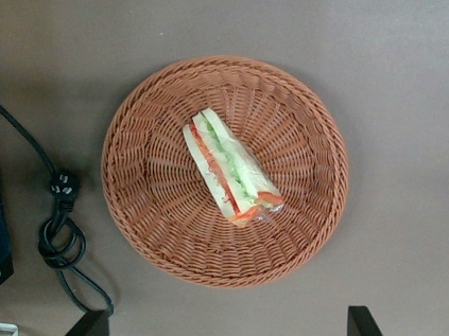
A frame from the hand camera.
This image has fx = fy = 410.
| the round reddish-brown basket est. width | 11.4 inches |
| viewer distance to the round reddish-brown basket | 21.1 inches |
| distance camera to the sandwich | 17.5 inches |
